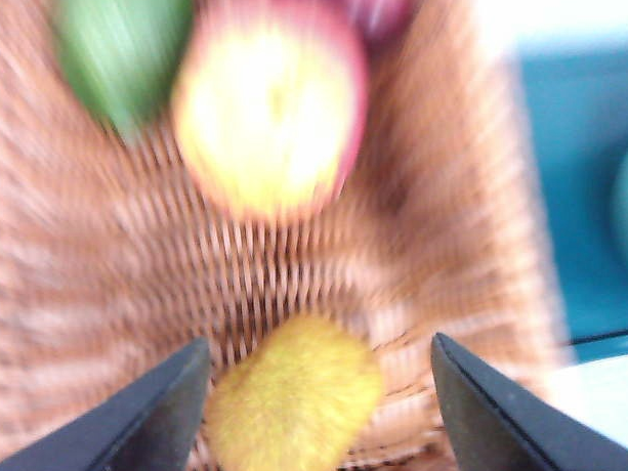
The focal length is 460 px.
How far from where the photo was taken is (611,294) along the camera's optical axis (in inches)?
9.33

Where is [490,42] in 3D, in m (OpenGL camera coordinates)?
(0.071, 0.078, -0.187)

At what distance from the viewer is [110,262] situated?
0.205m

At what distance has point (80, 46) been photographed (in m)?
0.180

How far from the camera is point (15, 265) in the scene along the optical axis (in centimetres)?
16.9

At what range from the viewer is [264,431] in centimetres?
16.1

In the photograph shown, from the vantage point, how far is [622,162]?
0.824 ft

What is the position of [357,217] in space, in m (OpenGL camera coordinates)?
(0.021, 0.009, -0.228)

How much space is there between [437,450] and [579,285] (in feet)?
0.366

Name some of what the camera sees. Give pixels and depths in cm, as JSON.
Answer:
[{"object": "golden oval fruit", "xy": [295, 401], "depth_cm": 16.1}, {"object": "green fruit", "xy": [121, 47], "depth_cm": 17.9}]

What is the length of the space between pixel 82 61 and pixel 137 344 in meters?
0.119

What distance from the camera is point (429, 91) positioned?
206mm

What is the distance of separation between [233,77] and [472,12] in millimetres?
101

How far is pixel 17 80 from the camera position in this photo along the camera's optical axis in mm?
183

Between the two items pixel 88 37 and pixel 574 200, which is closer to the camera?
pixel 88 37

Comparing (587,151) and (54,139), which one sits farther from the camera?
(587,151)

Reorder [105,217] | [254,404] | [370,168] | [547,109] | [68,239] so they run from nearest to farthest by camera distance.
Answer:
1. [254,404]
2. [68,239]
3. [105,217]
4. [370,168]
5. [547,109]

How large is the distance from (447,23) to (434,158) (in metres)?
0.055
